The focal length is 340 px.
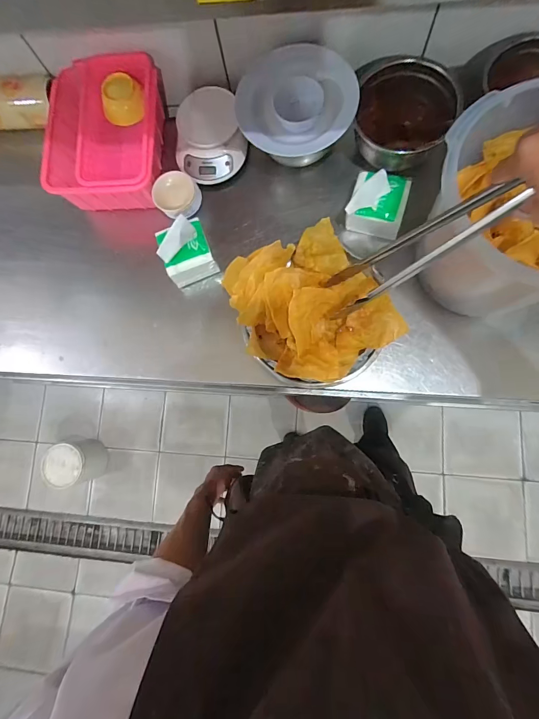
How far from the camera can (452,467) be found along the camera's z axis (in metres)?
1.386

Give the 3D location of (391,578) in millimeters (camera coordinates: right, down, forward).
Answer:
(89, 161, 251)

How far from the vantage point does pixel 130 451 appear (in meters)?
1.522

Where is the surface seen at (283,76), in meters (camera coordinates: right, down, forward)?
(0.025, -0.530, 0.642)

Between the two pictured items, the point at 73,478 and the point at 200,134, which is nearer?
the point at 200,134

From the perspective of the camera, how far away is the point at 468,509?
1355 mm

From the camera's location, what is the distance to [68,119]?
2.292 ft

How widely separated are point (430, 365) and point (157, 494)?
1296mm

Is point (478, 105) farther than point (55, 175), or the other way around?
point (55, 175)

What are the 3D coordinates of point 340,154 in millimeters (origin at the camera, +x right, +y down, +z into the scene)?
(146, -421, 707)

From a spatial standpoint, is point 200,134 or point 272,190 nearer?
point 200,134

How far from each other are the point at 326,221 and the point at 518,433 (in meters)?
1.316

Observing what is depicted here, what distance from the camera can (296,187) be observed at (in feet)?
2.693

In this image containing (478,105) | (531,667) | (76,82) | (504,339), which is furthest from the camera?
(76,82)

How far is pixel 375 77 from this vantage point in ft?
2.074

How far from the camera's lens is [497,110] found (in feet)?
1.547

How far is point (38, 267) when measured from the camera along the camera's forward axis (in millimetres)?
783

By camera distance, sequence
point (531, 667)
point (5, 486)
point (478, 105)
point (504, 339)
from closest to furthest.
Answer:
1. point (531, 667)
2. point (478, 105)
3. point (504, 339)
4. point (5, 486)

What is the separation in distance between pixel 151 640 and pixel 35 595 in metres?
1.799

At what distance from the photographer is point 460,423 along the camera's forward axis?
1399 mm

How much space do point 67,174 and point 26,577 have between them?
1710 mm

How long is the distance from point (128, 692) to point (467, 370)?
25.95 inches

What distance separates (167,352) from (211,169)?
0.405m
